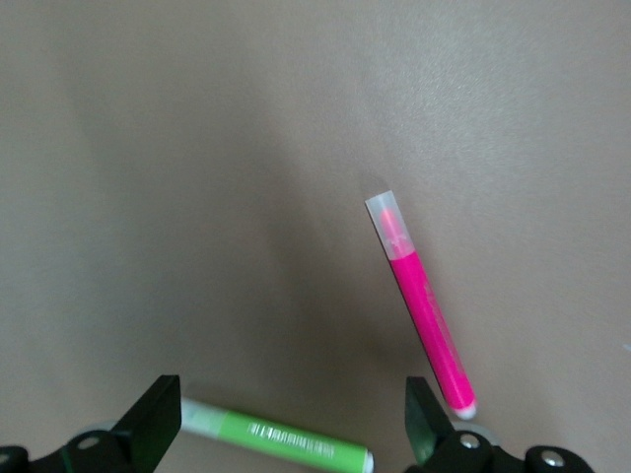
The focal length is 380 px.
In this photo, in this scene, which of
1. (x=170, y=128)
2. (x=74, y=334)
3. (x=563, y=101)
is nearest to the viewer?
(x=563, y=101)

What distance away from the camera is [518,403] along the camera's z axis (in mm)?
208

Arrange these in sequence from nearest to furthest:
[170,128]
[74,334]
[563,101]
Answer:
1. [563,101]
2. [170,128]
3. [74,334]

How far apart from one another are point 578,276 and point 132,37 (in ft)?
0.918

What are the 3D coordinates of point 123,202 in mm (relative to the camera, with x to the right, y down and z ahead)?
(-123, -24, 239)

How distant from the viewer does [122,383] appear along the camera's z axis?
0.259 m

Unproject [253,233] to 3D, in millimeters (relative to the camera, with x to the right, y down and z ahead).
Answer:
(-38, -5, 225)

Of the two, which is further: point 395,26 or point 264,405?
point 264,405

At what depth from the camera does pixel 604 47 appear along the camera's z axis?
0.177m

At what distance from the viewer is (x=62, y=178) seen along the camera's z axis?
0.246 meters

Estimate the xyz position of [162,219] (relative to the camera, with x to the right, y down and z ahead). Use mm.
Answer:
(-97, -13, 236)

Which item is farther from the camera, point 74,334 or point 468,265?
point 74,334

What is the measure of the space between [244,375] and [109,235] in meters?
0.125

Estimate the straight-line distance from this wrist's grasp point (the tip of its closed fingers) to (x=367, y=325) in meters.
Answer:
0.068

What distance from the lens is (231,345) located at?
0.238m

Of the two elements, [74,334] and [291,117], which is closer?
[291,117]

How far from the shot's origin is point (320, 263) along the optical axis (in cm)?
21.9

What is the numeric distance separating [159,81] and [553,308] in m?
0.254

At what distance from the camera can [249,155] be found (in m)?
0.219

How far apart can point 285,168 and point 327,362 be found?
0.381 ft

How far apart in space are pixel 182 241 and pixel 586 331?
0.755 ft

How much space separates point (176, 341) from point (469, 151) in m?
0.209

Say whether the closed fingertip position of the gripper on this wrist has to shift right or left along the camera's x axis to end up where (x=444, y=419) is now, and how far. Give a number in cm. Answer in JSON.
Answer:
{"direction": "right", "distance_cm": 4.9}

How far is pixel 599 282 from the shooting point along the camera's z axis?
192 mm

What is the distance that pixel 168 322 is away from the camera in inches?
9.65

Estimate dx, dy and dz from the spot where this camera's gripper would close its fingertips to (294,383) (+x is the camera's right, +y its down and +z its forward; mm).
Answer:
(-5, 25, 69)

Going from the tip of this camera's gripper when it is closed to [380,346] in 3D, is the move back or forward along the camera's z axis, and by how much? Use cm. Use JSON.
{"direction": "forward", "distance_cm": 5.5}
